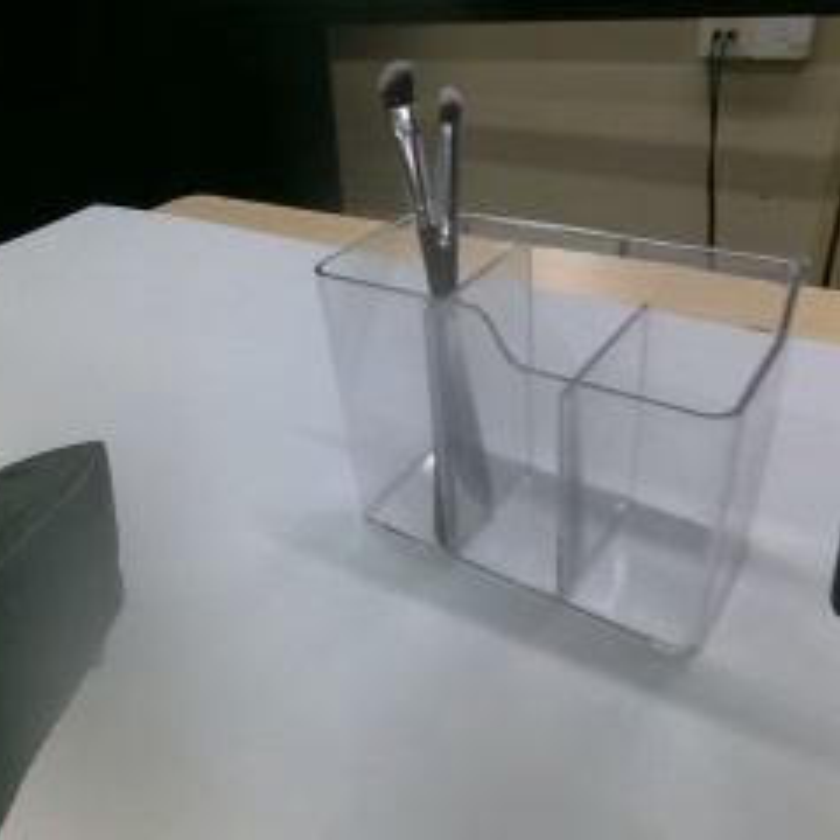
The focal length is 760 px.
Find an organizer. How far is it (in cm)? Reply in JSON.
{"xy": [554, 393], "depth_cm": 19.8}
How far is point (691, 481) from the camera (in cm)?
18.8
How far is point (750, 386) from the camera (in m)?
0.180
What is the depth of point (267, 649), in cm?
23.9
